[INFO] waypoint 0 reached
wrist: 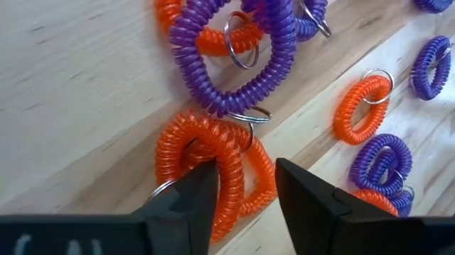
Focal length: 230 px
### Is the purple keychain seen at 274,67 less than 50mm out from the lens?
No

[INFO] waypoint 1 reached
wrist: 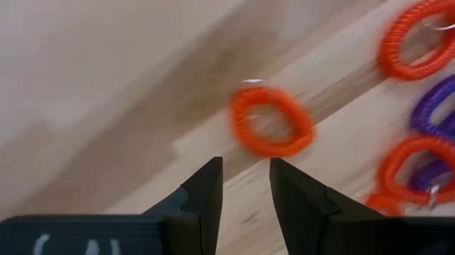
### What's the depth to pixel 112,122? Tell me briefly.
The depth is 128mm.

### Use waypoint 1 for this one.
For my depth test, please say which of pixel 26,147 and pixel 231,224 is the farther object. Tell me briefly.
Pixel 231,224.

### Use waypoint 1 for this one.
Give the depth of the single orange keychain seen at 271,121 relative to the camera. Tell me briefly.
141mm from the camera.

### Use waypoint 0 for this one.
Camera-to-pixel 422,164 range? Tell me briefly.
249mm from the camera.

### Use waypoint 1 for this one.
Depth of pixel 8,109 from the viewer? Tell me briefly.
It's roughly 118mm from the lens.

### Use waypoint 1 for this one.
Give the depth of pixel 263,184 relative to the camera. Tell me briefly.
About 155mm.

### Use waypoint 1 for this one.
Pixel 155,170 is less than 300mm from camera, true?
Yes

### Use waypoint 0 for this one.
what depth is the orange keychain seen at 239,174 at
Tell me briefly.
The orange keychain seen at 239,174 sits about 98mm away.

